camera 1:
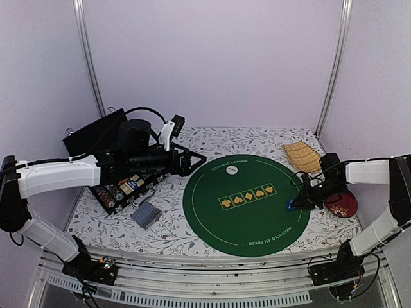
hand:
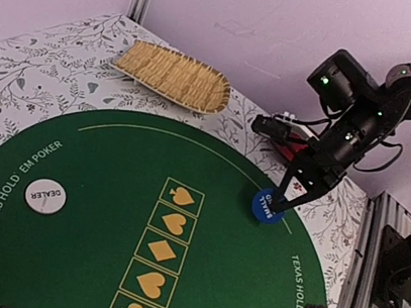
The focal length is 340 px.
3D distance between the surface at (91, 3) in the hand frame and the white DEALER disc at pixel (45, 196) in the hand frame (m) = 0.49
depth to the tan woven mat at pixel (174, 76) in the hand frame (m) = 0.64
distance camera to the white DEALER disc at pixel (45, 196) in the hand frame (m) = 0.36
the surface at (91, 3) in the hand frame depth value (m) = 0.67
